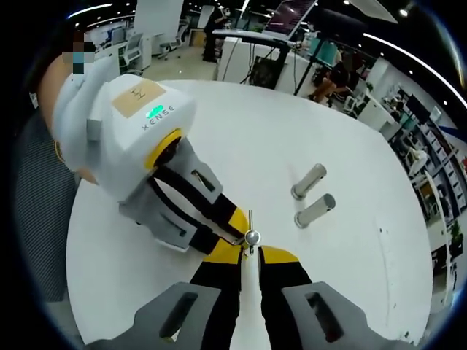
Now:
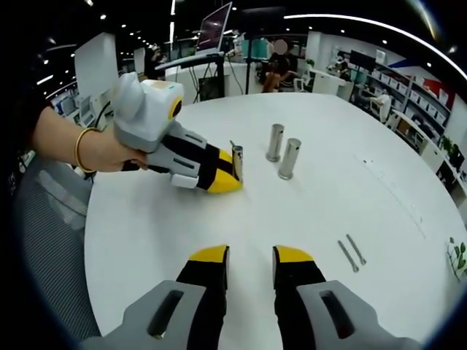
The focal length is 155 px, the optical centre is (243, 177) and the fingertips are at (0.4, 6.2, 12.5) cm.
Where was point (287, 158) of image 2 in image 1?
[312, 211]
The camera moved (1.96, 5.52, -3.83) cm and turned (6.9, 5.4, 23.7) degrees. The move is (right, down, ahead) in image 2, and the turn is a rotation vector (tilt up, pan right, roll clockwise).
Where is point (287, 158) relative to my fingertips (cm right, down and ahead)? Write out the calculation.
Match in image 1: (312, 211)
Lens distortion: small
With the camera's turn undone = (312, 211) rotated by (-6.9, -5.4, -23.7) degrees = (308, 201)
Shift in y = 201 - 158 = 43 px
Pixels from centre = 201 - 177 = 24 px
Depth = (focal length * move down - pixels from centre * move ahead) / shift = (155 * 5.52 - 24 * (-3.83)) / 43 = (855.6 - (-91.92)) / 43 = 947.52 / 43 = 22.0 cm
Right of the camera ≈ 6.5 cm
Down from the camera ≈ -2.8 cm
Offset = (right, down, depth) - fingertips = (6.5, -2.8, 22.0) - (0.4, 6.2, 12.5) = (6.1, -9.0, 9.5) cm
Is that point where the fingertips would close? no
